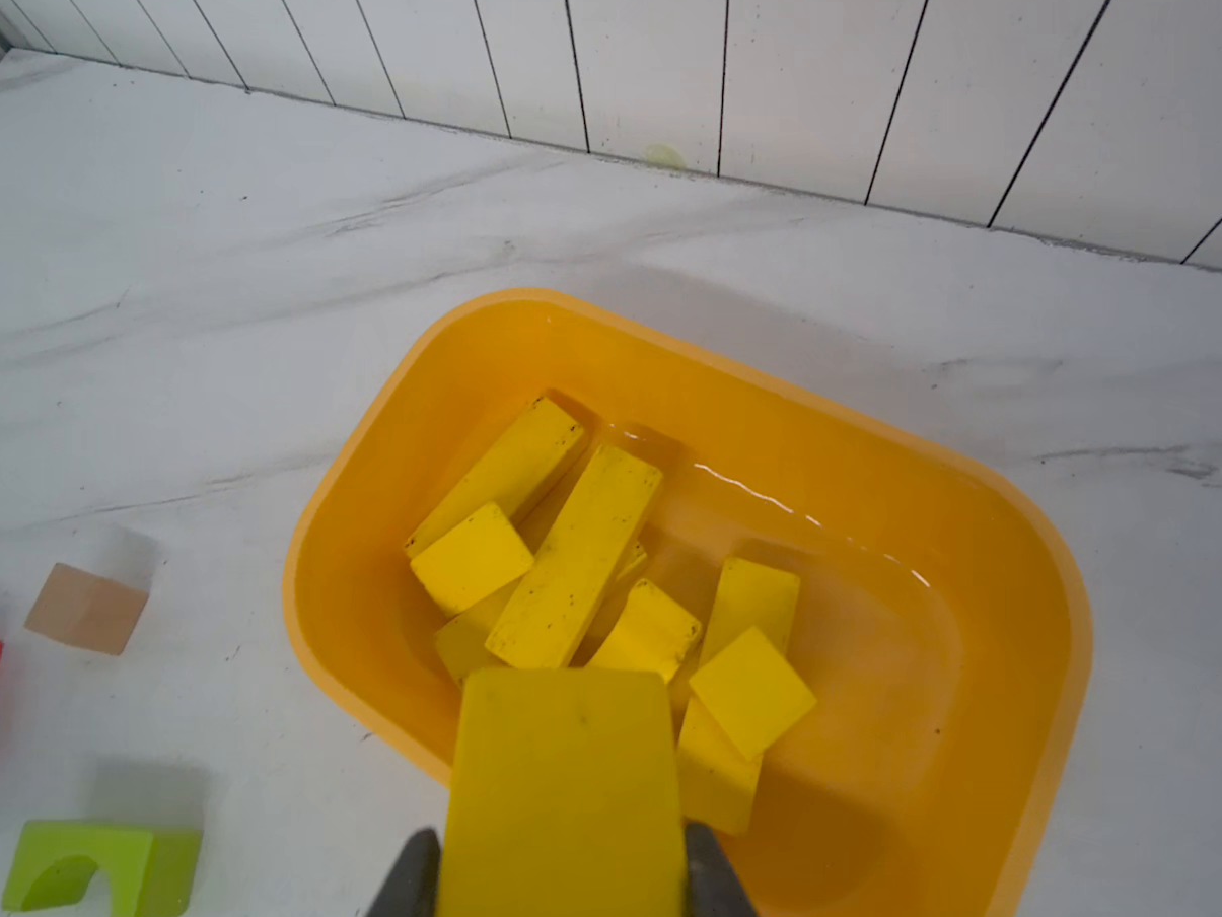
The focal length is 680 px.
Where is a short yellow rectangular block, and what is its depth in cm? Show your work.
Position in the image: (559, 909)
Opposite edges: (441, 867), (684, 861)
Size in pixels = sqrt((684 - 441)**2 + (867 - 861)**2) = 243 px
Actual size ~ 2.9 cm
Distance = focal length * actual size / size in pixels = 680 * 2.9 / 243 = 8.1 cm
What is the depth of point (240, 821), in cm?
28.5
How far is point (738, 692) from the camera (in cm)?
22.5
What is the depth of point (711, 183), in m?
0.36
